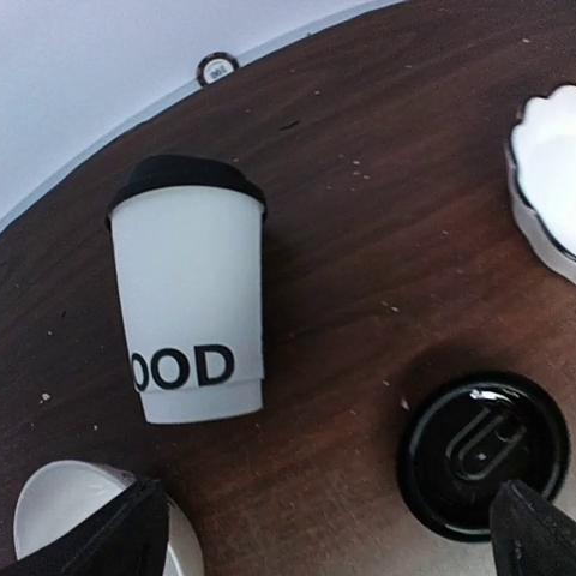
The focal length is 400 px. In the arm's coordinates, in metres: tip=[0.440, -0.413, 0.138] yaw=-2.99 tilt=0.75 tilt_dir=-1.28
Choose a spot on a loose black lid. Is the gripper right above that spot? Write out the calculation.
Loose black lid: pixel (484, 454)
Where the gripper would land: (358, 466)
Offset right in the picture ≈ 0.067 m
Offset up in the picture ≈ 0.005 m
Picture right, in the arm's axes = (cos(yaw), sin(yaw)) = (cos(-2.99), sin(-2.99)) = (-0.989, -0.151)
Picture up, in the arm's axes = (-sin(yaw), cos(yaw)) = (0.151, -0.989)
Move = offset right × picture right + offset up × picture up = 0.067 × (-0.989, -0.151) + 0.005 × (0.151, -0.989) = (-0.066, -0.015) m
Goal = tip + move = (0.440, -0.413) + (-0.066, -0.015) = (0.374, -0.428) m
Distance to move = √((-0.066)² + (-0.015)²) = 0.068 m
Lined up (within 0.02 m)? 0.068 ≥ 0.02, so no
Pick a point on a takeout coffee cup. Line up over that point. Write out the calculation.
Takeout coffee cup: pixel (187, 312)
Where the gripper would land: (358, 466)
Offset right in the picture ≈ -0.068 m
Offset up in the picture ≈ 0.068 m
Picture right, in the arm's axes = (cos(yaw), sin(yaw)) = (cos(-2.99), sin(-2.99)) = (-0.989, -0.151)
Picture up, in the arm's axes = (-sin(yaw), cos(yaw)) = (0.151, -0.989)
Move = offset right × picture right + offset up × picture up = -0.068 × (-0.989, -0.151) + 0.068 × (0.151, -0.989) = (0.078, -0.057) m
Goal = tip + move = (0.440, -0.413) + (0.078, -0.057) = (0.518, -0.470) m
Distance to move = √(0.078² + (-0.057)²) = 0.097 m
Lined up to begin with (within 0.02 m)? 0.097 ≥ 0.02, so no
